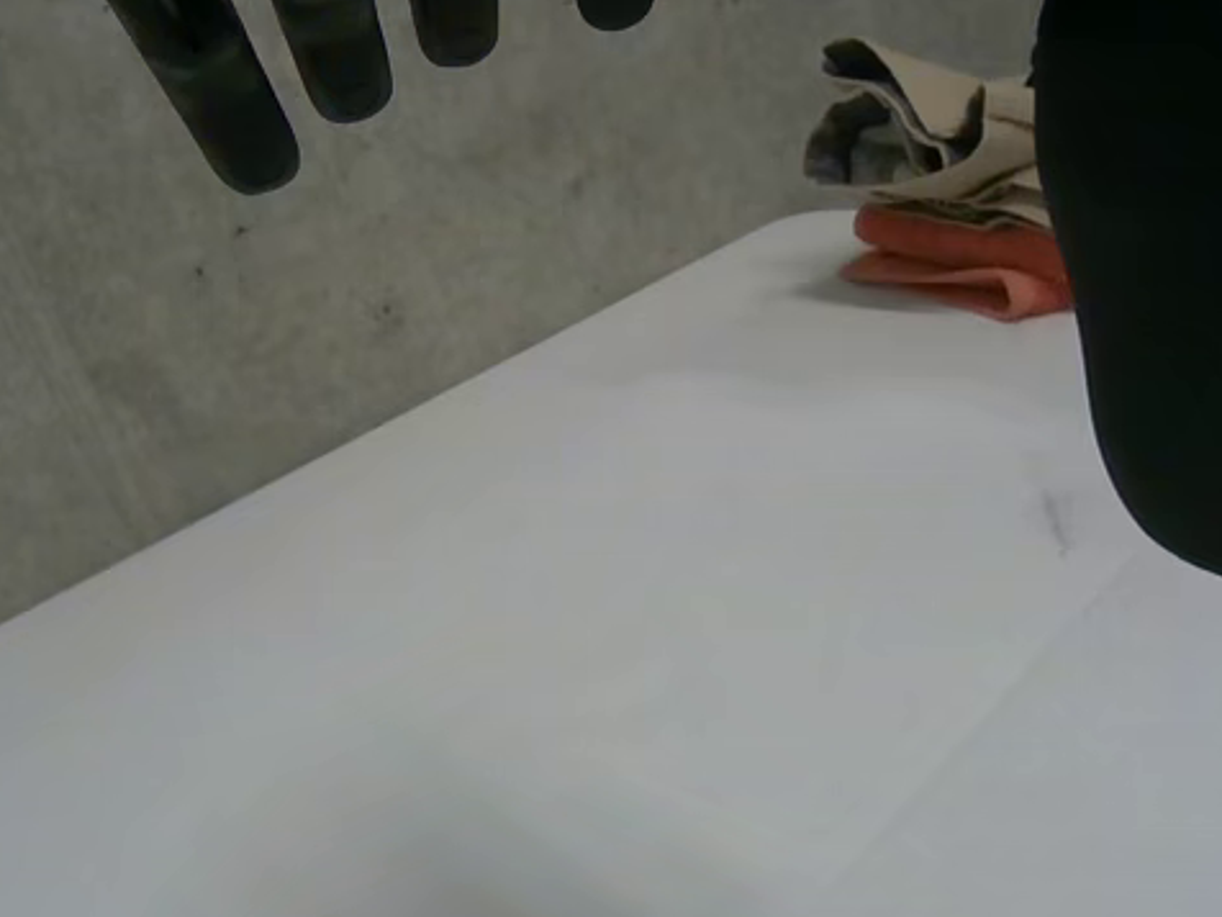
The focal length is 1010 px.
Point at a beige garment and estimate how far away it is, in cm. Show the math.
Position in the image: (956, 137)
Edges: (918, 211), (954, 71)
Size in the image = √((954 - 918)² + (211 - 71)²) = 145 px
Physical size ≈ 8.7 cm
Distance = focal length · physical size / size in the image = 1010 · 8.7 / 145 = 60.6 cm
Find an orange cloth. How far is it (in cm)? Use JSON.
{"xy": [1007, 276], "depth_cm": 58.4}
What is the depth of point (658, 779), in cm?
33.2
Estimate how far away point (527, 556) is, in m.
0.496
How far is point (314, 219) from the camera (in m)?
0.709
